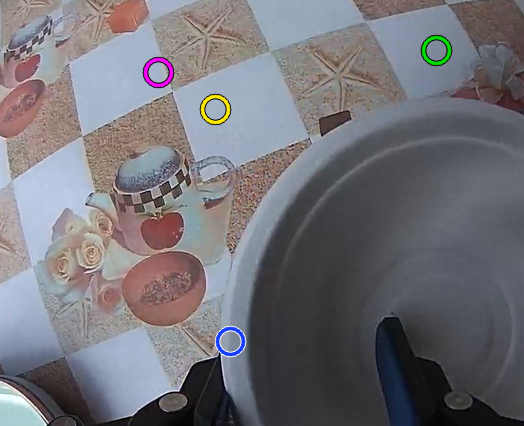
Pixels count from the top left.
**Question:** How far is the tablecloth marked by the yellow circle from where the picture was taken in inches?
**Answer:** 8.6 inches

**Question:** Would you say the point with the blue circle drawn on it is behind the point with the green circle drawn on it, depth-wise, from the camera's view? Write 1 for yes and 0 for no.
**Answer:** 0

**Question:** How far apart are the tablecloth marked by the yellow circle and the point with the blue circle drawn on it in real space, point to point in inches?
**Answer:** 6.3 inches

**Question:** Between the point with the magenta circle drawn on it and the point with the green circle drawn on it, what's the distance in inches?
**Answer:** 7.0 inches

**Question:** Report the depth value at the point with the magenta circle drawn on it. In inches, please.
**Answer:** 8.8 inches

